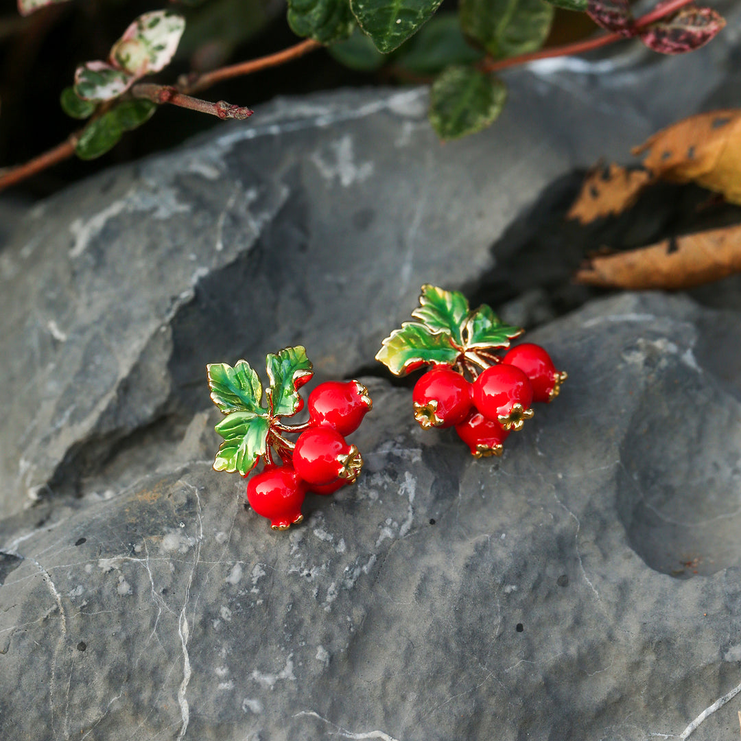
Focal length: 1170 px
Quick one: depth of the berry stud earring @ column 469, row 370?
12cm
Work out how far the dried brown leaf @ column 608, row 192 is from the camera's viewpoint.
15cm
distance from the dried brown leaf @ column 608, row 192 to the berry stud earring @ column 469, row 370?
4cm
